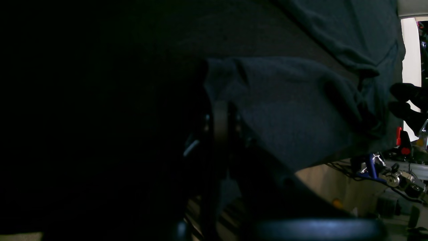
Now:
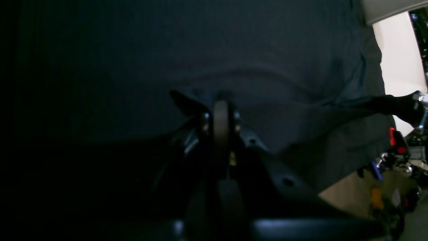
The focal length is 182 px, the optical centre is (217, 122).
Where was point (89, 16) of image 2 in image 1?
out of view
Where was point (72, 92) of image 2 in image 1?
out of view
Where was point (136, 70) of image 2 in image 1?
out of view
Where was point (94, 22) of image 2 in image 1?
out of view
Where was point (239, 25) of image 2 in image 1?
out of view
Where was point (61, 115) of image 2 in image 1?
out of view
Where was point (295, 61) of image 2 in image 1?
out of view
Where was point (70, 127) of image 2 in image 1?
out of view
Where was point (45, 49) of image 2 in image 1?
out of view
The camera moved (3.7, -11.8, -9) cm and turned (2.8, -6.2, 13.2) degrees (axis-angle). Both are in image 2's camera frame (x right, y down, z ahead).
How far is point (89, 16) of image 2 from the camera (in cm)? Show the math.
Same point in image 1: out of view, so can't triangulate
Depth by eye ≈ 18.0 cm
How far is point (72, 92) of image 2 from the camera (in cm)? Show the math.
Same point in image 1: out of view, so can't triangulate
Depth by eye ≈ 16.6 cm
